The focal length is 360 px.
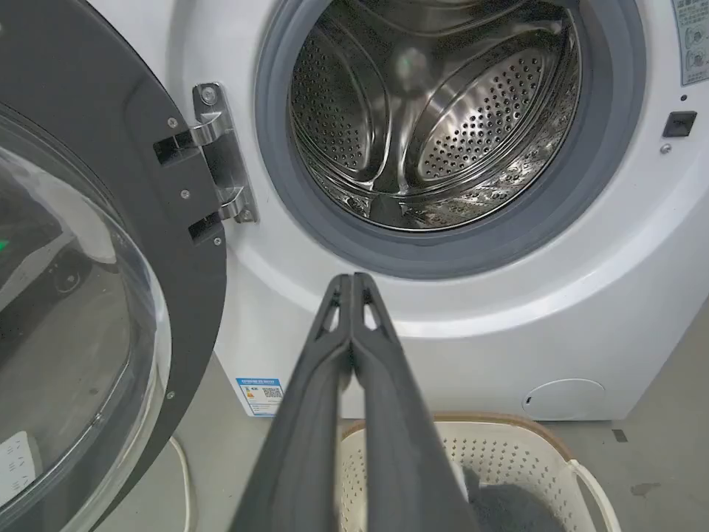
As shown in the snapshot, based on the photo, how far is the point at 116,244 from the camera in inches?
10.20

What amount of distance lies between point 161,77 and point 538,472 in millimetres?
600

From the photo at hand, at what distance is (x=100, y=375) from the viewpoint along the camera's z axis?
0.301 meters

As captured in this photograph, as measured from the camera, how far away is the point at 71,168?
231 mm

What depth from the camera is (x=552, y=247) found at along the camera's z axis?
393 mm

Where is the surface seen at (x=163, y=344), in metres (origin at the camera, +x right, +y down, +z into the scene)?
(-0.138, 0.057, 0.257)

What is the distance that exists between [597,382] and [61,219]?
623 millimetres

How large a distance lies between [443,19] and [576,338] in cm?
51.9

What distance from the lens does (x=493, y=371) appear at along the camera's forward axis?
0.496m

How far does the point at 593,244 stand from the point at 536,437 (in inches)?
9.59

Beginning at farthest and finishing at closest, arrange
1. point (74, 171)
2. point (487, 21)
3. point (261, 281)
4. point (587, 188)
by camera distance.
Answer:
point (487, 21)
point (261, 281)
point (587, 188)
point (74, 171)

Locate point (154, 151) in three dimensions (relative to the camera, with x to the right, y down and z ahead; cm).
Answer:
(-15.5, -8.8, 27.1)

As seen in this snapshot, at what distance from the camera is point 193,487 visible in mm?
576

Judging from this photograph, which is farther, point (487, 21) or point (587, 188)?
point (487, 21)

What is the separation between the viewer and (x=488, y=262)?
41.1cm

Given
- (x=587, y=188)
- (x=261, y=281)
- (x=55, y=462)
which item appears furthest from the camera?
(x=261, y=281)

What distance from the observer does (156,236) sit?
0.290m

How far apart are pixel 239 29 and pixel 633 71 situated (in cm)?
32.2

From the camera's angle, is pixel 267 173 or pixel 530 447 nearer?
pixel 267 173

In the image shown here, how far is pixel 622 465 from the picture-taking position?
1.757ft

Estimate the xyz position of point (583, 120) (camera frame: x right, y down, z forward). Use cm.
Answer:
(21.8, -13.9, 33.7)

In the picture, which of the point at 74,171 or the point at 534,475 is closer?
the point at 74,171

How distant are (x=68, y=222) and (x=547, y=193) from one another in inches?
16.93
